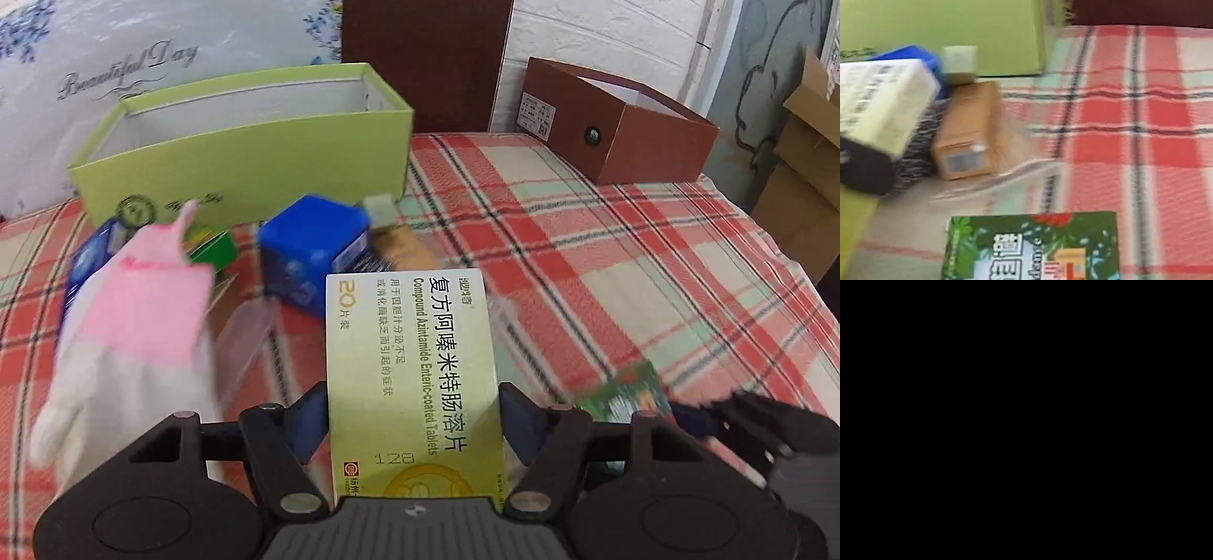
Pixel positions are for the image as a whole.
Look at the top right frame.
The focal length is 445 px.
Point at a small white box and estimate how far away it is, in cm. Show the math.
Position in the image: (961, 61)
Opposite edges: (958, 45), (958, 85)
Span in the image = 85 − 45 = 40 px
Real span ≈ 2.8 cm
Depth = focal length × real span ÷ span in the image = 445 × 2.8 ÷ 40 = 31.1 cm
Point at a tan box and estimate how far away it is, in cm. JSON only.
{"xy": [966, 136], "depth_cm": 25.5}
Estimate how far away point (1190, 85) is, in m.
0.33
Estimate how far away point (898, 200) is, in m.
0.26
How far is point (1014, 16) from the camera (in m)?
0.34
